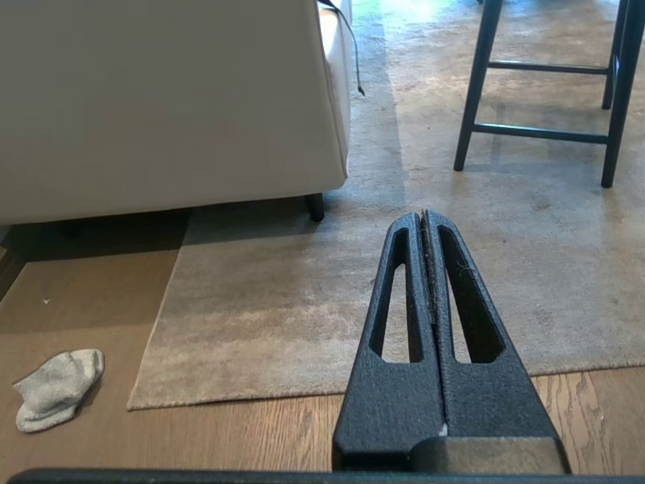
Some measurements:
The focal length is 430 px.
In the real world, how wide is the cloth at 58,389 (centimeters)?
About 11.0 cm
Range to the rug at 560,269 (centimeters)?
About 92.2 cm
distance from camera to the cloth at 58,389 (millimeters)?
About 785 mm
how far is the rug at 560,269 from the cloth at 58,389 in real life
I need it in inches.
About 39.5 in
